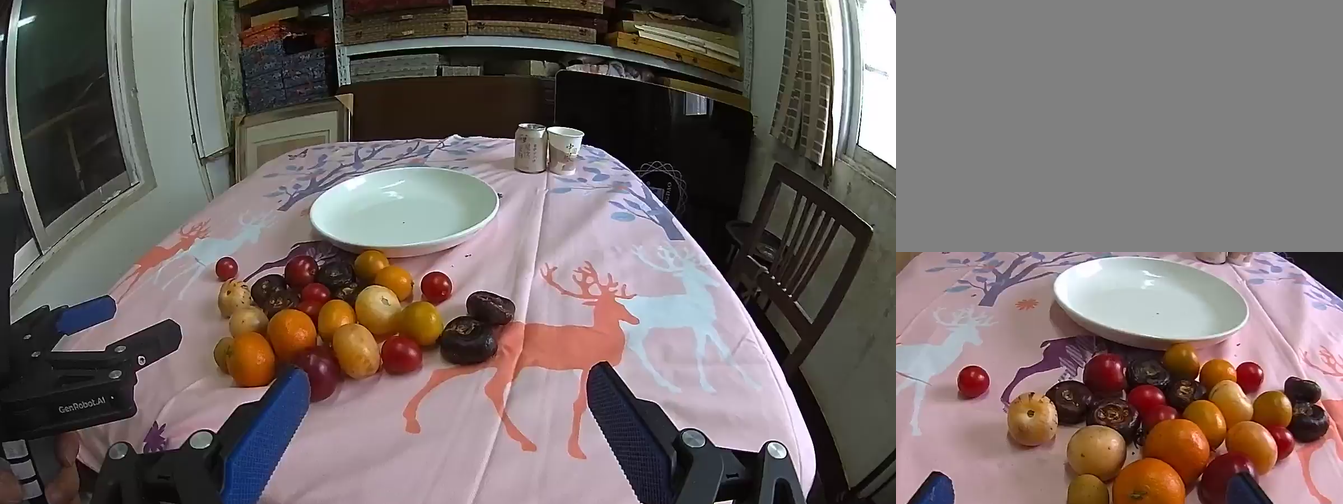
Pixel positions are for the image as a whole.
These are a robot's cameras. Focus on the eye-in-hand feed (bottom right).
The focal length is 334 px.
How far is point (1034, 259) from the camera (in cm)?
61.5
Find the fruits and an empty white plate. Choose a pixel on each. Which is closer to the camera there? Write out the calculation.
Fruits: pixel (1164, 427), depth ≈ 22.0 cm
Empty white plate: pixel (1150, 299), depth ≈ 45.6 cm
Depths: 22.0 < 45.6
Answer: fruits
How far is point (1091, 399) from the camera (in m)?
0.282
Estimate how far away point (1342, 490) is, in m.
0.202
